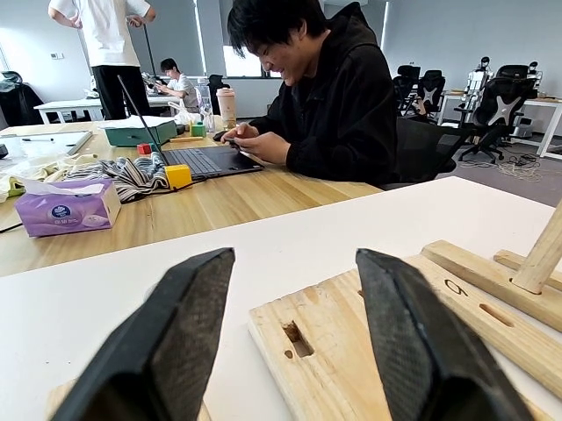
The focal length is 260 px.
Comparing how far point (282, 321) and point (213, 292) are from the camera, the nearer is point (213, 292).
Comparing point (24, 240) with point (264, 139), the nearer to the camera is point (24, 240).
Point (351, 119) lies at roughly 681 mm from the camera.
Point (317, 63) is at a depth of 738 mm.
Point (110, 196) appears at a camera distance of 446 mm.
